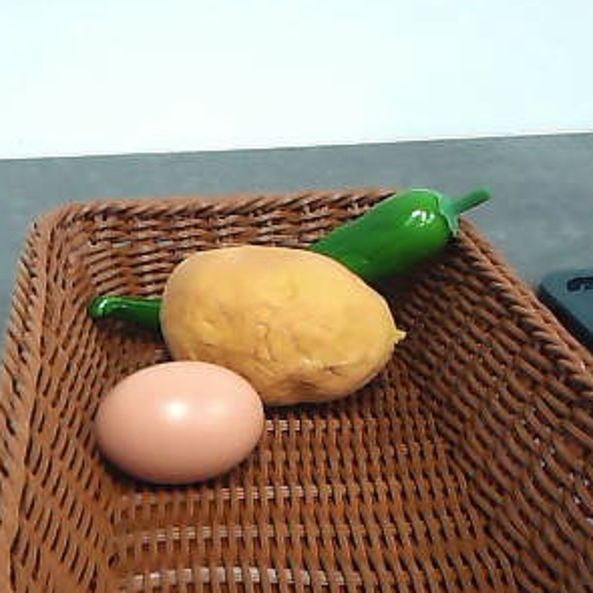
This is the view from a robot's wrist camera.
> Which vertical rule-of-thirds line is the smooth pale egg near (177, 423) farther from: right or left?
[A] right [B] left
A
> Copying the photo's arrangement of the smooth pale egg near (177, 423) and the glossy green pepper near (409, 224) onto a shelf, which side would the glossy green pepper near (409, 224) occupy, left or right?
[A] left [B] right
B
> Were the basket near (459, 545) exchanged with an item placed at the very middle of the picture, in which direction, right or left, would the item be carried?
[A] left [B] right
B
